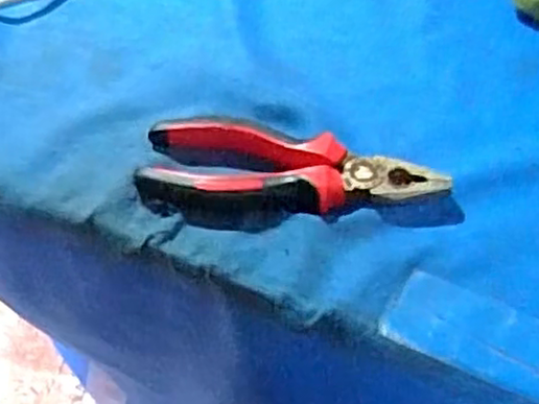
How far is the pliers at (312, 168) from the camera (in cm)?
37.7
